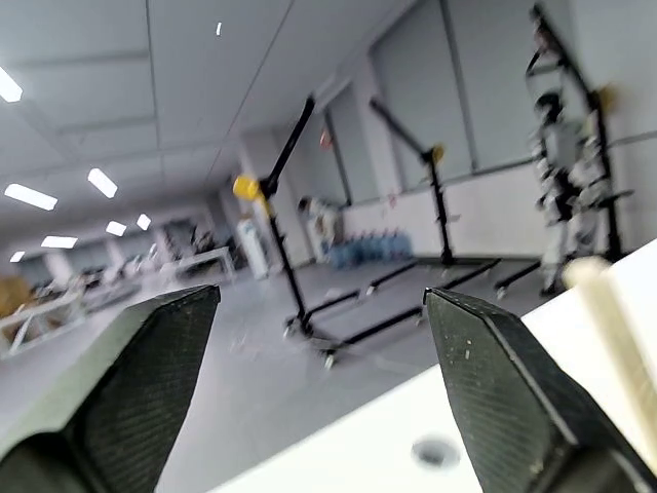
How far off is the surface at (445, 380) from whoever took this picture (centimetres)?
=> 8.8 cm
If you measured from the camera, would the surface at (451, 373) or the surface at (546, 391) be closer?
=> The surface at (546, 391)
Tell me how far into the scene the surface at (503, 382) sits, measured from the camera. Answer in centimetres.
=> 6.1 cm
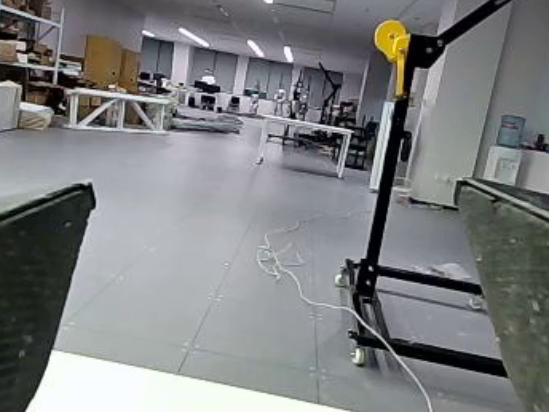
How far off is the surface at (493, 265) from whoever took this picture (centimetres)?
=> 8.8 cm
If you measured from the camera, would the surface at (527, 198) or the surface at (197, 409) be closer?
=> The surface at (527, 198)
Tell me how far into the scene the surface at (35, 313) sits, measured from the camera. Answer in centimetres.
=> 7.9 cm
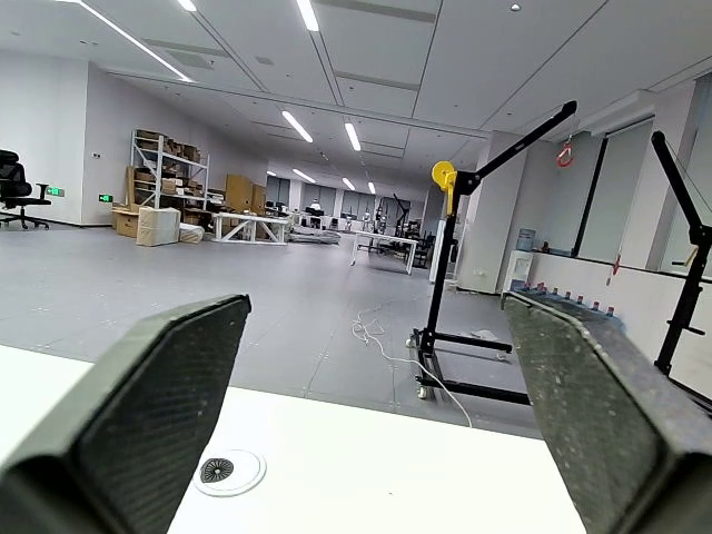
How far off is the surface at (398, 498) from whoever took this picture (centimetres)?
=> 30.3 cm
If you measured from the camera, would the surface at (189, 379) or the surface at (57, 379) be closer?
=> The surface at (189, 379)
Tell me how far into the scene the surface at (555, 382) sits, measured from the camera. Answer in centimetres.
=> 7.4 cm
